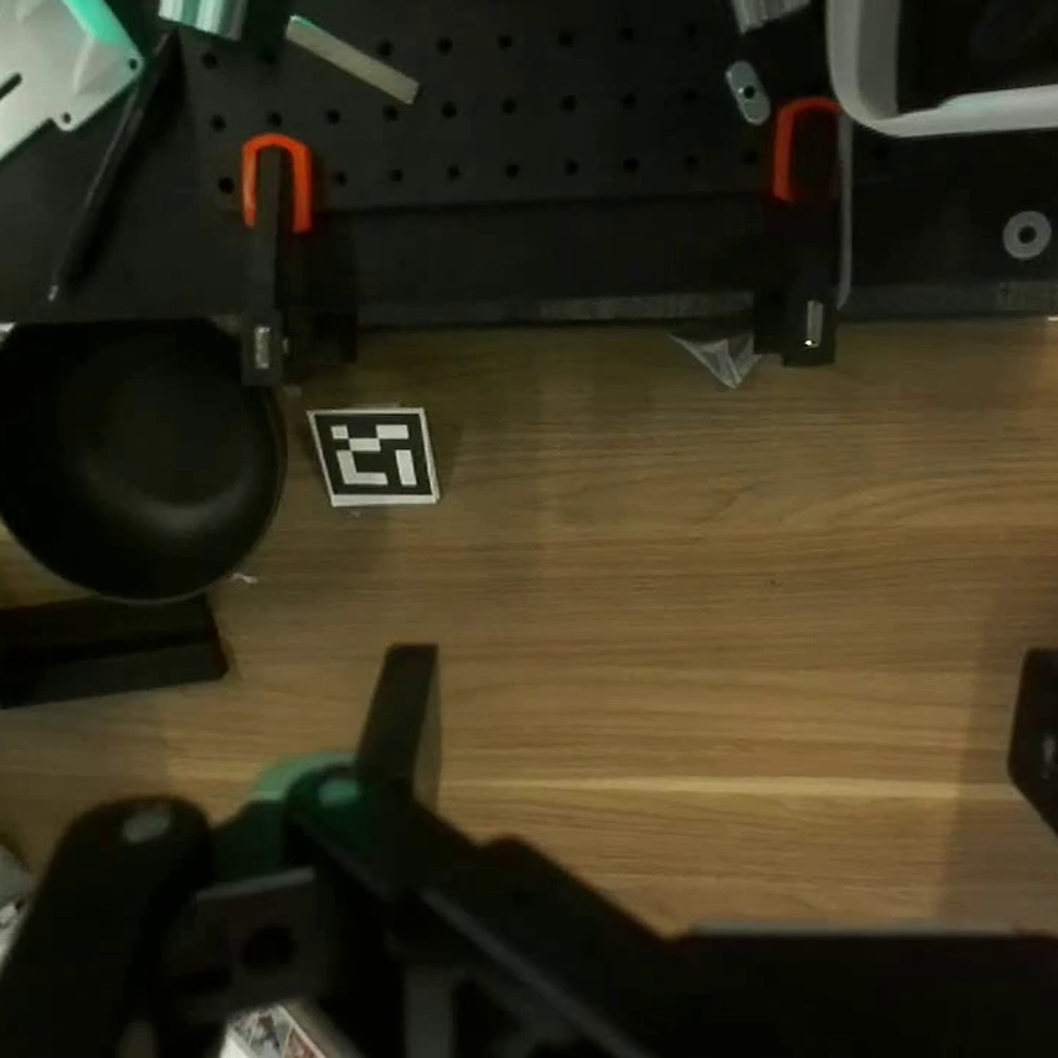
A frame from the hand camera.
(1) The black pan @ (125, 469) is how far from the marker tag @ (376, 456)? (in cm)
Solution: 15.9 cm
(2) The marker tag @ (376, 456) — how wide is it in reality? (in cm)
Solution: 6.9 cm
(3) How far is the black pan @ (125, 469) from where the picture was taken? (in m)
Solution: 0.651 m
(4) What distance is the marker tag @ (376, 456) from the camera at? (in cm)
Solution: 62.1 cm
